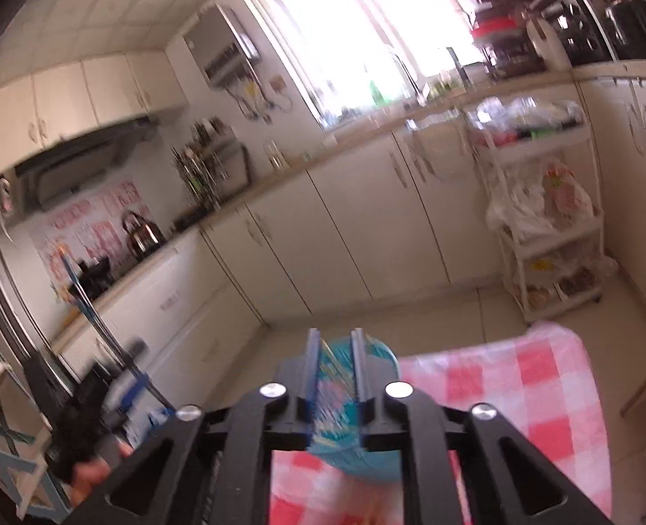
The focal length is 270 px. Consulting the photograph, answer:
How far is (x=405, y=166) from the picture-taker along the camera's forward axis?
90.2 centimetres

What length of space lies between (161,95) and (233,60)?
646mm

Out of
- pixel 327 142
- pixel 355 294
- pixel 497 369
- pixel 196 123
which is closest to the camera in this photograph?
pixel 497 369

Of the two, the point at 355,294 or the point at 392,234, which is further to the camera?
the point at 355,294

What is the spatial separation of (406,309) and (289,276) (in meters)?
0.596

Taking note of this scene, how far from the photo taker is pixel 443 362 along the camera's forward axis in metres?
0.374

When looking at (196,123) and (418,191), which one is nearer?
(418,191)

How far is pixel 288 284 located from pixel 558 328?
1.251 metres

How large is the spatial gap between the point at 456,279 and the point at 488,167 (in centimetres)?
52.2

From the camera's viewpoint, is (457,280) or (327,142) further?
(327,142)

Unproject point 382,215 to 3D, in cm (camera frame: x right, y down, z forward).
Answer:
(23.0, -18.2, 103.9)

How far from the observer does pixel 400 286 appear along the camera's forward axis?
3.888 ft

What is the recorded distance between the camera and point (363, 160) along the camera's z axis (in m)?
0.951

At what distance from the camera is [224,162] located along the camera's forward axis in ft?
5.554

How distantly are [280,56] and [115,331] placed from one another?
1686mm

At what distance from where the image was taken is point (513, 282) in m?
0.816

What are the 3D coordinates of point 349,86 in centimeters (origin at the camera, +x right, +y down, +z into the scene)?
(14.2, -101.3, 134.0)

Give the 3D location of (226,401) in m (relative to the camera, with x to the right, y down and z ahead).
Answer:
(-0.506, 0.713, 1.228)

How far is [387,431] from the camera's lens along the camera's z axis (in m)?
0.063

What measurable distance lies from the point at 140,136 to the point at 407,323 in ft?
6.106

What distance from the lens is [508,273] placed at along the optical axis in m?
0.829

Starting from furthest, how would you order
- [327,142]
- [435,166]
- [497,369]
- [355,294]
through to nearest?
[327,142] > [355,294] > [435,166] > [497,369]

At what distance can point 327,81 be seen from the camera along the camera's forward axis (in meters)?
1.361
